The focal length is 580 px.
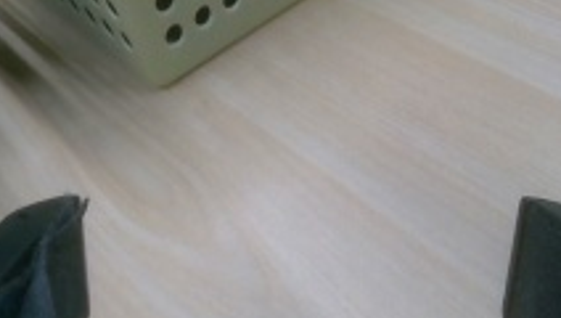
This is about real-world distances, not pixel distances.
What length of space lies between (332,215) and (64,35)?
0.17 m

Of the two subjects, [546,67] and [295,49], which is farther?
[295,49]

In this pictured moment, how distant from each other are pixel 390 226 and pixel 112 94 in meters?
0.13

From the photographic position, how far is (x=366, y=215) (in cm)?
18.9

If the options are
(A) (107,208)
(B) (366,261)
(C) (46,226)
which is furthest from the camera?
(A) (107,208)

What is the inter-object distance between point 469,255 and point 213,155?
0.316 ft

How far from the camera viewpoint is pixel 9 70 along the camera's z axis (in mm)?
269

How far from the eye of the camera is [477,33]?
9.54 inches

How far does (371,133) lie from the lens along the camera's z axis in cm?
21.2

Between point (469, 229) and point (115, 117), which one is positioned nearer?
point (469, 229)

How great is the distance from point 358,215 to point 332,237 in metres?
0.01

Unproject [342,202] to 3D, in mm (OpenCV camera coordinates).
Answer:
(20, 15, 193)

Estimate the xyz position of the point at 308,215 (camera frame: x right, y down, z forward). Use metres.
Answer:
(0.009, 0.019, 0.191)

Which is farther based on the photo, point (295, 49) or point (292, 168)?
point (295, 49)

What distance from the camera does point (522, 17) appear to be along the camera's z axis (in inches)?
9.67

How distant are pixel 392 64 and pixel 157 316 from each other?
5.30 inches

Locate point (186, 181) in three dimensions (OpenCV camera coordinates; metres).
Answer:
(-0.034, 0.008, 0.208)

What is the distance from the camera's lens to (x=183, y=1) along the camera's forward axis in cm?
22.3

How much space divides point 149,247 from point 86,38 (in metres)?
0.13

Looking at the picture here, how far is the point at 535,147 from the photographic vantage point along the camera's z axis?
0.20 m

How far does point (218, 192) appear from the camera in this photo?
0.664 ft

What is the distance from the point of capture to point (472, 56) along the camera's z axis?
233 mm

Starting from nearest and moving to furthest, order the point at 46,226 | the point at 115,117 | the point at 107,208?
1. the point at 46,226
2. the point at 107,208
3. the point at 115,117
